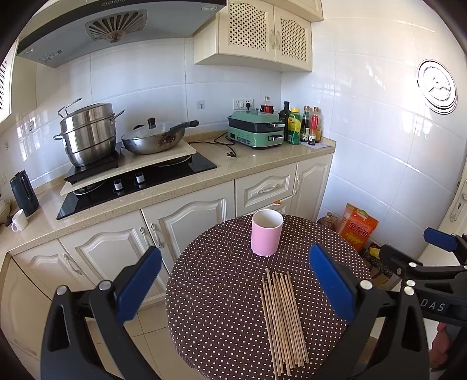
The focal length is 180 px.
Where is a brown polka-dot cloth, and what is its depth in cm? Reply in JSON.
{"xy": [214, 312], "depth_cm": 34.0}
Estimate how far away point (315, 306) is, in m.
0.334
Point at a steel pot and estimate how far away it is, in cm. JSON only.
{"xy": [153, 139], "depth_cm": 64.0}
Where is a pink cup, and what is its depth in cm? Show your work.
Position in the image: (268, 222)
Opposite edges: (265, 256), (268, 209)
Apparent size = sqrt((268 - 265)^2 + (256 - 209)^2) = 47 px
Physical size: about 13.0 cm
Depth = focal length * physical size / apparent size = 180 * 13.0 / 47 = 49.8 cm
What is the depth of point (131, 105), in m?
0.824
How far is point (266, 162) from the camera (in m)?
0.810
